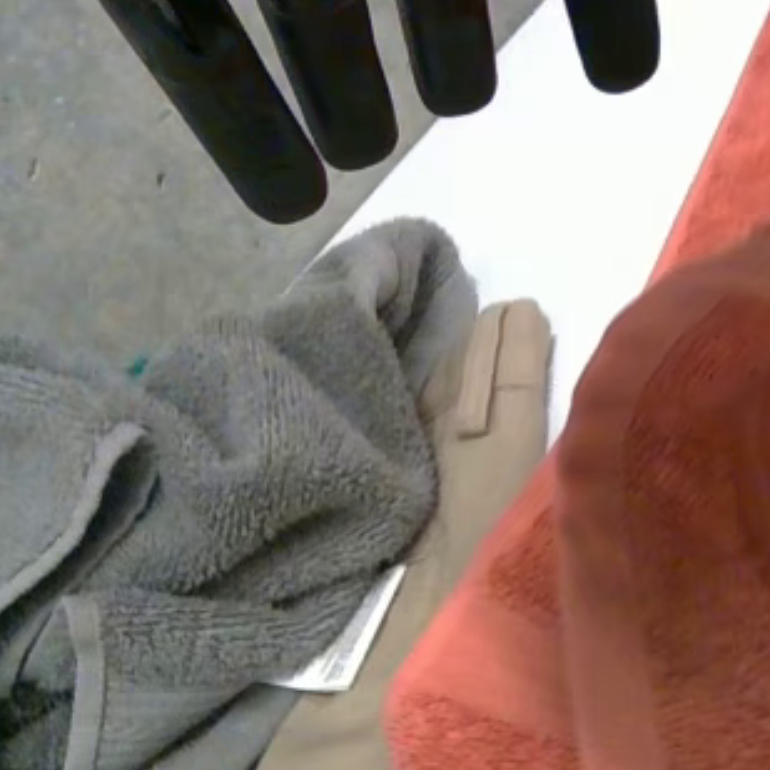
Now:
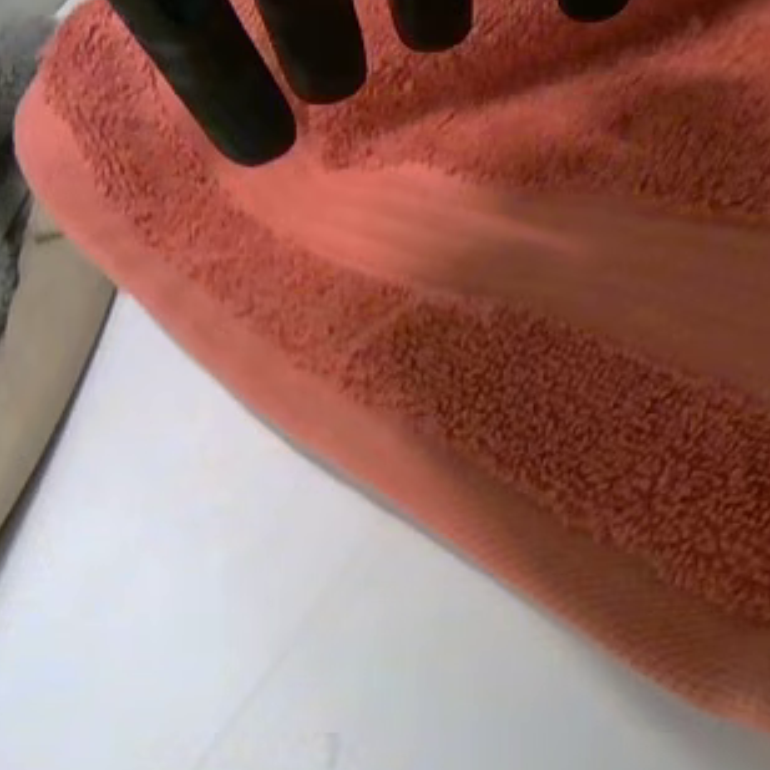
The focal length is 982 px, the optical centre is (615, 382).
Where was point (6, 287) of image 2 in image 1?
[429, 476]
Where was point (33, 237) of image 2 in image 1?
[449, 431]
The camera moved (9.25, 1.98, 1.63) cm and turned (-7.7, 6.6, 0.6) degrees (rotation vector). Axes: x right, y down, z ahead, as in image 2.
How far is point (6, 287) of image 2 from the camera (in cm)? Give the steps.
Same point in image 1: (429, 476)
Lens distortion: small
With the camera's turn undone = (429, 476) rotated by (7.7, -6.6, -0.6) degrees = (310, 347)
Shift in x = 310 - 6 = 304 px
Pixels from centre = 310 - 615 = -305 px
Depth = (focal length * move right - pixels from centre * move ahead) / shift = (982 * 9.25 - (-305) * 1.63) / 304 = (9083.5 - (-497.15)) / 304 = 9580.65 / 304 = 31.5 cm
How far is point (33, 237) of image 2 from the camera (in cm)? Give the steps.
Same point in image 1: (449, 431)
Lens distortion: small
With the camera's turn undone = (449, 431) rotated by (7.7, -6.6, -0.6) degrees = (329, 301)
Shift in x = 329 - 33 = 296 px
Pixels from centre = 329 - 615 = -286 px
Depth = (focal length * move right - pixels from centre * move ahead) / shift = (982 * 9.25 - (-286) * 1.63) / 296 = (9083.5 - (-466.18)) / 296 = 9549.68 / 296 = 32.3 cm
